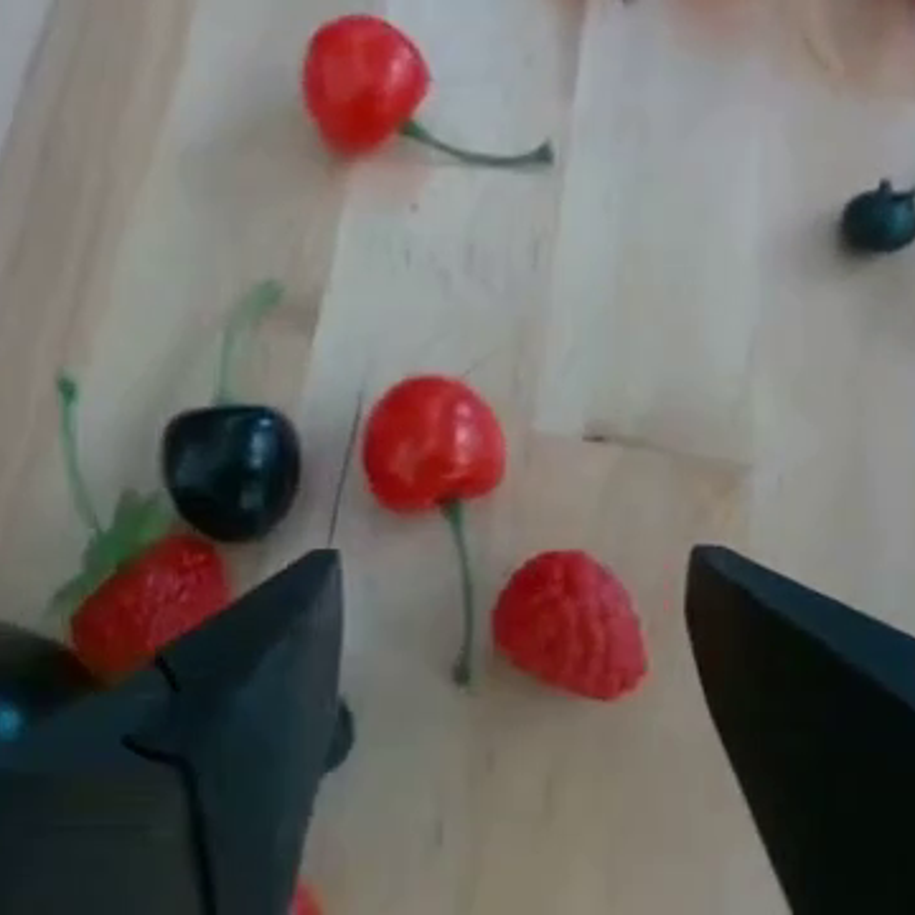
Q1. What's the fingertip-to-target distance if the target is the raspberry, in m?
A1. about 0.031 m

